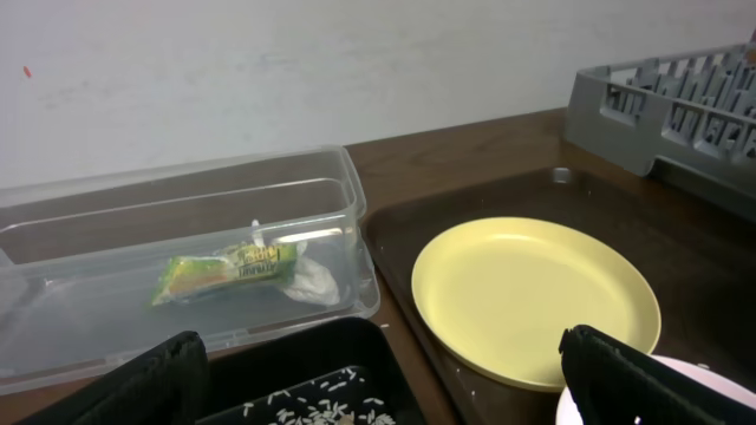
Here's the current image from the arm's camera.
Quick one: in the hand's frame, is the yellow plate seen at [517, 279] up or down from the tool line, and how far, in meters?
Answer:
In the end effector's frame, the vertical correction needed to align with the yellow plate seen at [517, 279] is 0.129 meters down.
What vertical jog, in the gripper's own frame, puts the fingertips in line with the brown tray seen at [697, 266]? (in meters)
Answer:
In the gripper's frame, the vertical correction needed to align with the brown tray seen at [697, 266] is 0.120 meters down.
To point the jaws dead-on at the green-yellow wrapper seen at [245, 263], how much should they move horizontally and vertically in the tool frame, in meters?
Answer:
You'd move 0.115 meters to the left and 0.110 meters down.
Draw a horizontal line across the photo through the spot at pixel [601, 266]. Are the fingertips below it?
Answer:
Yes.
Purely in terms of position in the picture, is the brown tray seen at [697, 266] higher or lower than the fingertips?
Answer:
The brown tray seen at [697, 266] is higher in the picture.
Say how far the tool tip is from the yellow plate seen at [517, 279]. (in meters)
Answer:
Roughly 0.272 meters.
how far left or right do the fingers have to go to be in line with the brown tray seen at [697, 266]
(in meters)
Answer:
0.284 meters to the right, roughly.
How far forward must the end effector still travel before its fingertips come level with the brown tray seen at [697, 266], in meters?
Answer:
Around 0.215 meters to go.
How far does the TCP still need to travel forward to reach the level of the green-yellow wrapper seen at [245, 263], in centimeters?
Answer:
I'd say 20.2 centimeters.
